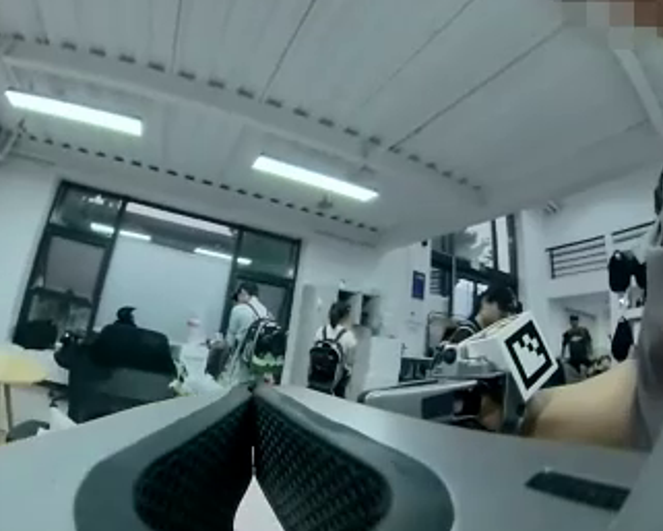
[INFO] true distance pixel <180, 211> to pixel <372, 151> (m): 2.64
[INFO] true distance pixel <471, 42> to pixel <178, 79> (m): 2.01
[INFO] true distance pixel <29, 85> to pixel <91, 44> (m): 1.06
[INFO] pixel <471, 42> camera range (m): 1.65
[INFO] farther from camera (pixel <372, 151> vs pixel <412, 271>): pixel <412, 271>
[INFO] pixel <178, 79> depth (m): 1.86
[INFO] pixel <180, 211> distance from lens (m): 3.80
